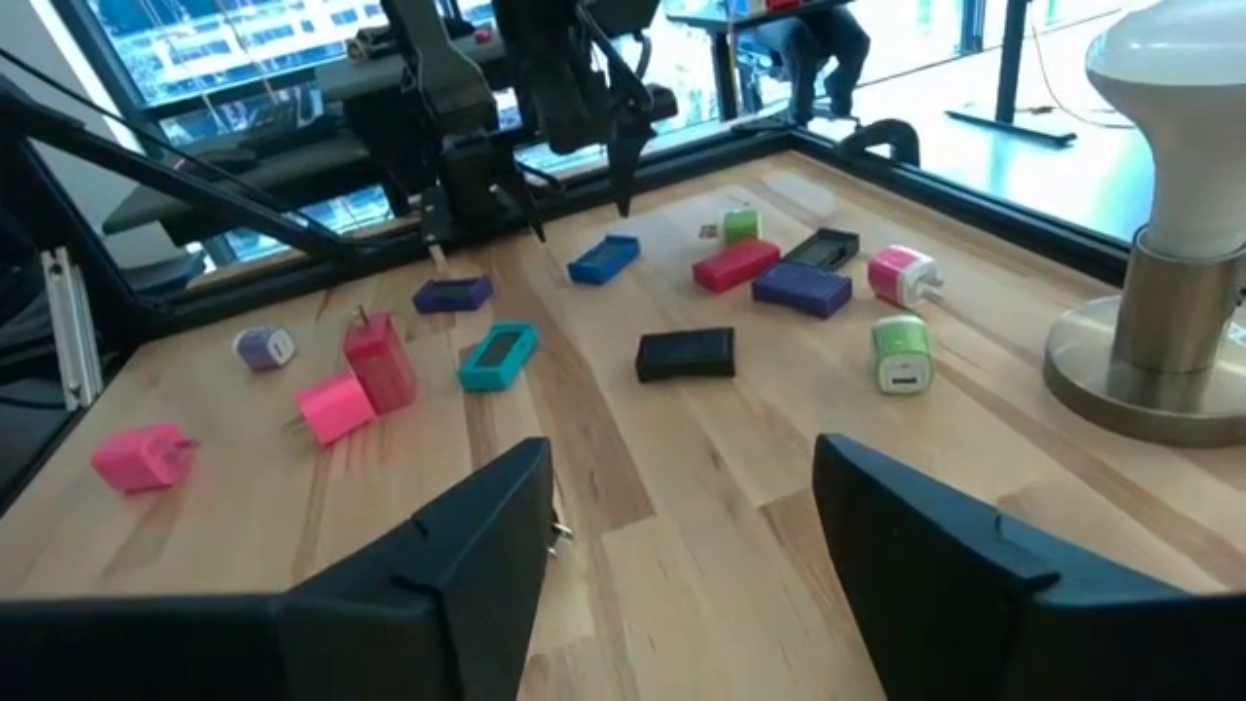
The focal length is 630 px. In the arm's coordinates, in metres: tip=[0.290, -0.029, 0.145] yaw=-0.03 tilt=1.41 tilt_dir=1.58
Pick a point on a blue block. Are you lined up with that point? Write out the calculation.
Blue block: pixel (491, 368)
Going straight down, the gripper lands: below the picture
Error right in the picture ≈ -0.142 m
Error up in the picture ≈ 0.279 m
Picture right, in the arm's axes = (cos(yaw), sin(yaw)) = (cos(-0.03), sin(-0.03)) = (1.000, -0.030)
Picture up, in the arm's axes = (-sin(yaw), cos(yaw)) = (0.030, 1.000)
Move = error right × picture right + error up × picture up = -0.142 × (1.000, -0.030) + 0.279 × (0.030, 1.000) = (-0.134, 0.283) m
Target = tip + move = (0.290, -0.029) + (-0.134, 0.283) = (0.156, 0.254) m
Length of the move = √((-0.134)² + 0.283²) = 0.313 m
Lined up (within 0.02 m)? 0.313 ≥ 0.02, so no
